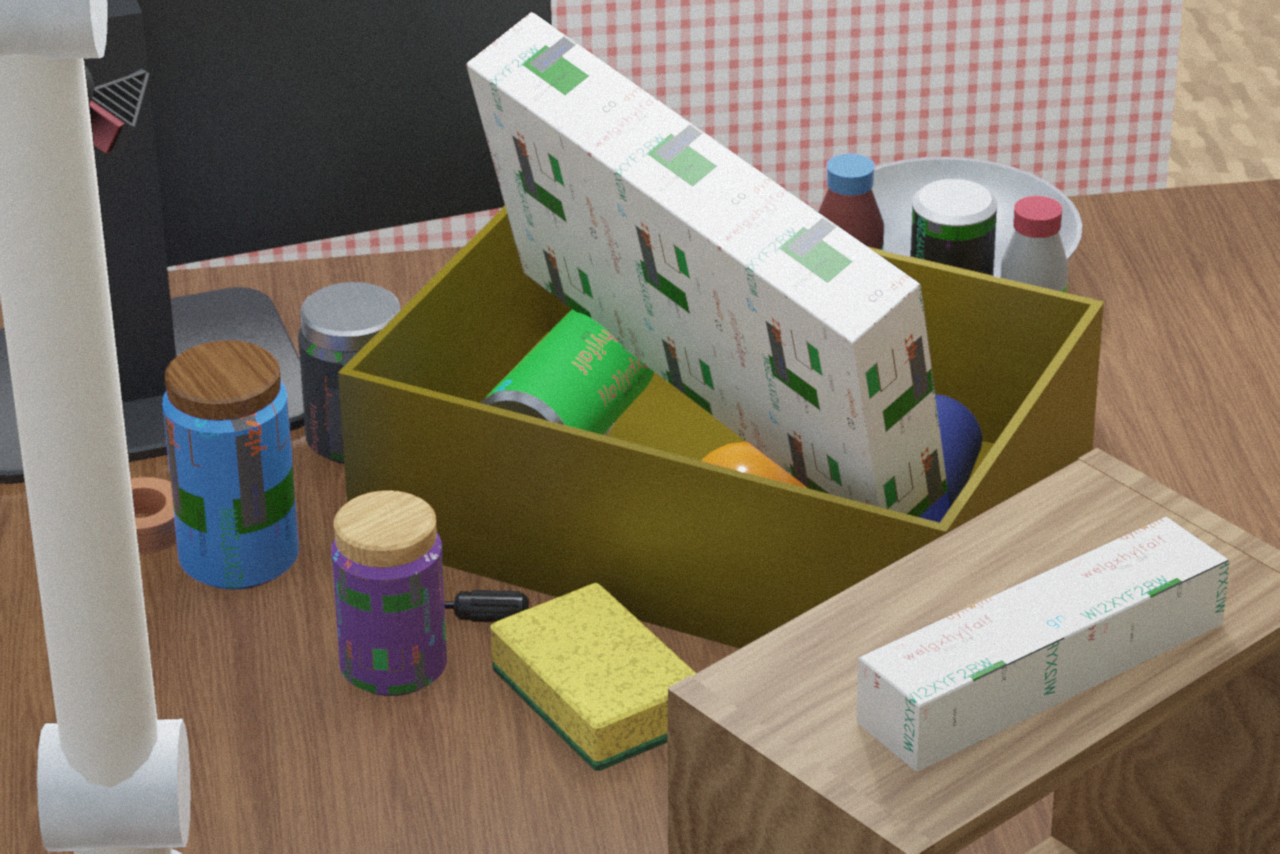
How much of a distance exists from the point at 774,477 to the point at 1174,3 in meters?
0.83

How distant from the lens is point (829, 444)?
1.95 metres

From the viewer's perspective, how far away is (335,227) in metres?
2.23

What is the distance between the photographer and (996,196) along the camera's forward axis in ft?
7.86

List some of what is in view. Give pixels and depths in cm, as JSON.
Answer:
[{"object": "box", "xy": [712, 273], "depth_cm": 192.0}]

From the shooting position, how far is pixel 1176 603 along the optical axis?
158.0cm

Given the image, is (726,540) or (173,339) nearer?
(726,540)

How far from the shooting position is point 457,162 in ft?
7.33

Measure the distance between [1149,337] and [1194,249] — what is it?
11.9 centimetres

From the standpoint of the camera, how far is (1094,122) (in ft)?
9.07

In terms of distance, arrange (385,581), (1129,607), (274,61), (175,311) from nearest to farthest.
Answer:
(1129,607)
(385,581)
(274,61)
(175,311)

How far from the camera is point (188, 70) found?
2.14 m

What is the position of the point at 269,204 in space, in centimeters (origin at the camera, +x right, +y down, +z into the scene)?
(-23.4, -14.0, 220.7)

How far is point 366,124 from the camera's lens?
219.9 cm

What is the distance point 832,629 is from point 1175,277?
0.81m

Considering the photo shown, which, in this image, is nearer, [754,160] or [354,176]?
[354,176]

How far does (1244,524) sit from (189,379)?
2.096 feet

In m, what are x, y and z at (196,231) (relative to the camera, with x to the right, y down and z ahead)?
(-0.279, -0.123, 2.200)
